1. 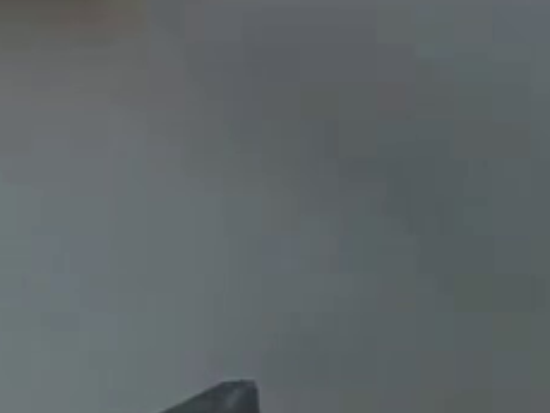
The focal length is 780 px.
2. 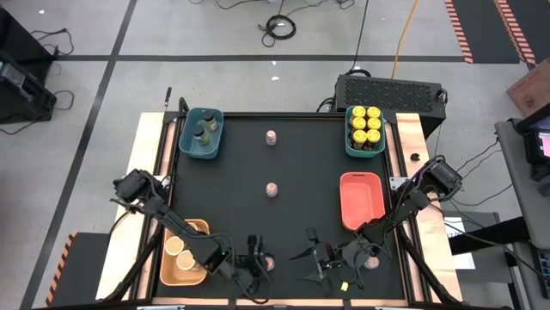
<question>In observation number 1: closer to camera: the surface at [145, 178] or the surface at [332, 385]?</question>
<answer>the surface at [332, 385]</answer>
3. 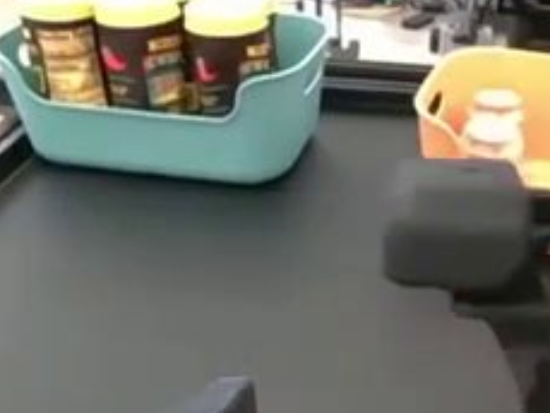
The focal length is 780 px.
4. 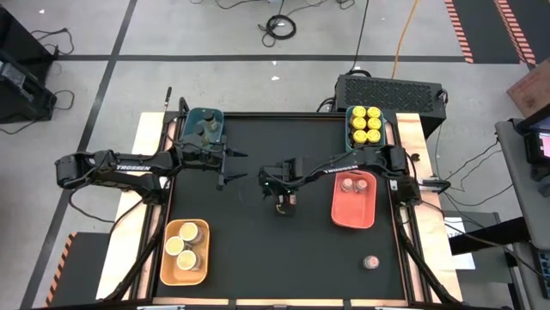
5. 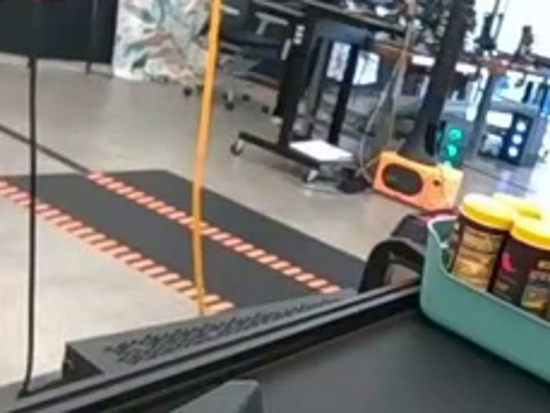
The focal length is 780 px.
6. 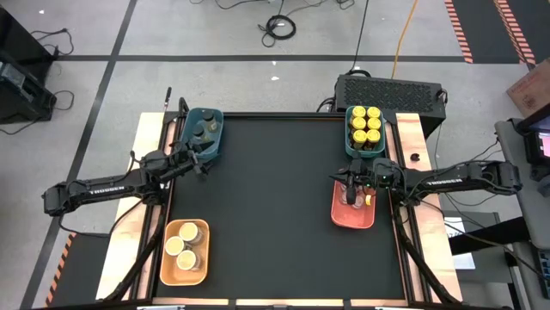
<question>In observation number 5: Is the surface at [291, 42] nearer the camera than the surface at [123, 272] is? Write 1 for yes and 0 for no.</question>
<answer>0</answer>
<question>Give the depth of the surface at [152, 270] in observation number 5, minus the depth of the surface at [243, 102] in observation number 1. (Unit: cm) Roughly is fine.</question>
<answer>260 cm</answer>
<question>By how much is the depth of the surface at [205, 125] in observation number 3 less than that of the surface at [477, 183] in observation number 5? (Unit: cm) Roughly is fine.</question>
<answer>387 cm</answer>
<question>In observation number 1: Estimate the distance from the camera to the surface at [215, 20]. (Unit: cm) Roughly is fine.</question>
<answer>27 cm</answer>
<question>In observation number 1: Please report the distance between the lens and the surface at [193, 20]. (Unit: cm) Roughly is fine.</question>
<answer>28 cm</answer>
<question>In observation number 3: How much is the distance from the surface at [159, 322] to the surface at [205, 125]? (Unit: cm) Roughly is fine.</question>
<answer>15 cm</answer>
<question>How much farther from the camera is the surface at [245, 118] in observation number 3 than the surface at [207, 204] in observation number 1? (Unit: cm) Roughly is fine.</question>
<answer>27 cm</answer>
